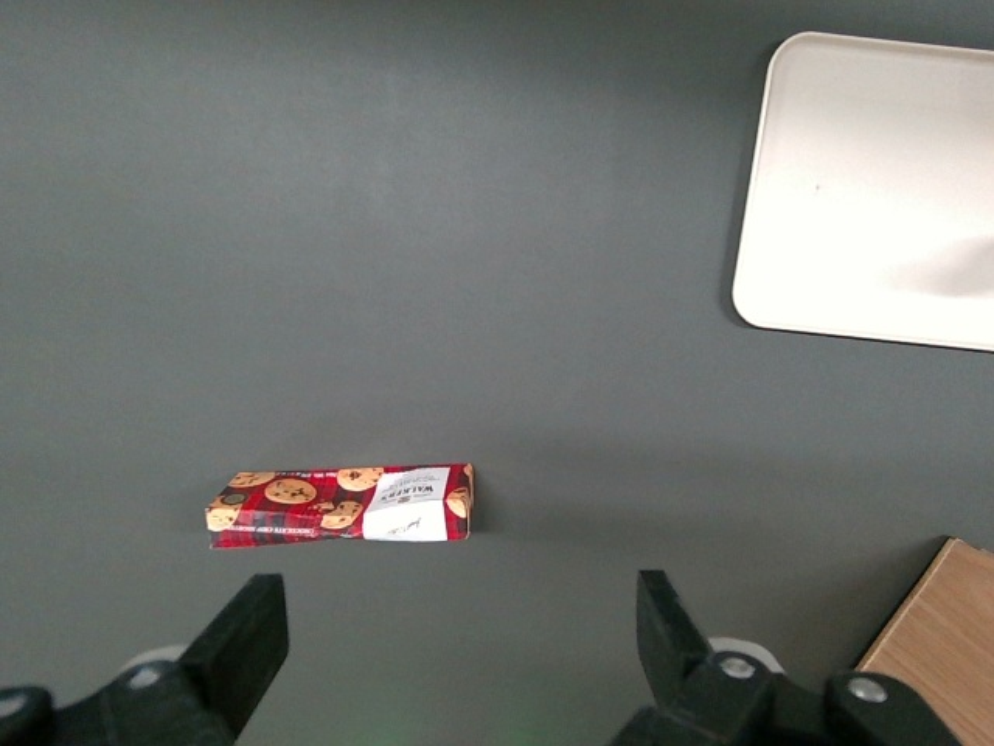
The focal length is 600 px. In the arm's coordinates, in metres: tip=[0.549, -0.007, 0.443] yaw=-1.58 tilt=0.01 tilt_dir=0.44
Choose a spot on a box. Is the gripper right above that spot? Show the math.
Box: at (344, 504)
Spot straight below the gripper: (489, 366)
Offset right in the image ≈ -0.133 m
Offset up in the image ≈ -0.116 m
Image right, in the arm's axes = (cos(yaw), sin(yaw)) = (cos(-1.58), sin(-1.58)) = (-0.009, -1.000)
Image up, in the arm's axes = (-sin(yaw), cos(yaw)) = (1.000, -0.009)
Move = offset right · image right + offset up · image up = -0.133 · (-0.009, -1.000) + (-0.116) · (1.000, -0.009) = (-0.115, 0.134) m
New position = tip + move = (0.549, -0.007) + (-0.115, 0.134) = (0.434, 0.127) m
Length of the move = √((-0.115)² + 0.134²) = 0.177 m
Lined up (within 0.02 m)? 0.177 ≥ 0.02, so no
